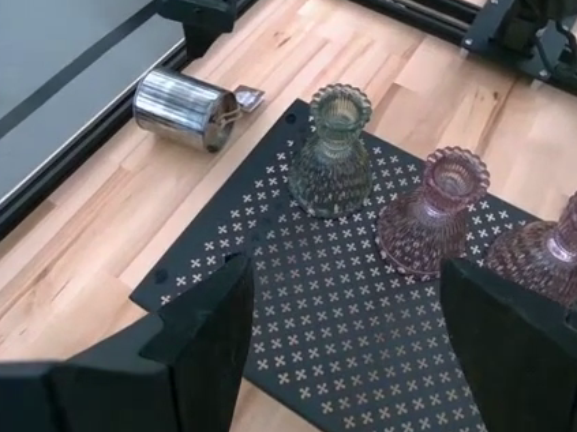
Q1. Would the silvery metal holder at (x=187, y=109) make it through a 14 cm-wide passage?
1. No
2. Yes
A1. 2. Yes

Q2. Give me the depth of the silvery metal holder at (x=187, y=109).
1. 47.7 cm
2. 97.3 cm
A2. 1. 47.7 cm

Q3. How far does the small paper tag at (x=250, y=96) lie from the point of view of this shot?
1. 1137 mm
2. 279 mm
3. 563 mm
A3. 3. 563 mm

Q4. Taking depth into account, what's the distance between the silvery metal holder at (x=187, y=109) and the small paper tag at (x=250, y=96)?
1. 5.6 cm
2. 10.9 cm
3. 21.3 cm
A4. 2. 10.9 cm

